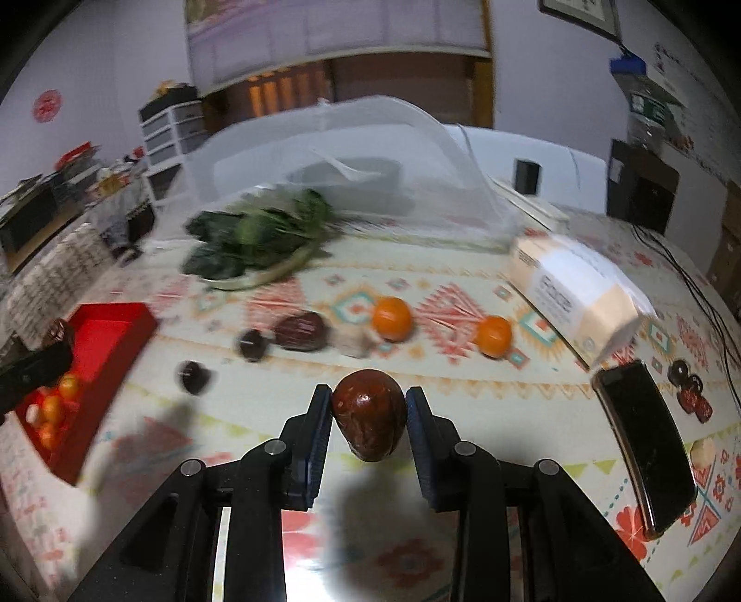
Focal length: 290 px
Prompt: Would the orange @ column 392, row 316 be narrow enough to fit between fingers spread 0.07 meters apart?
a. Yes
b. No
Response: a

Prompt: In which direction, left or right, would the soft paper-wrapped tissue pack need to slide to be horizontally centred in this wrist-camera image?
a. right
b. left
Response: b

Prompt: The soft paper-wrapped tissue pack stays where it is. Does the orange @ column 392, row 316 need to be moved left or right to reach it?
a. right
b. left
Response: a

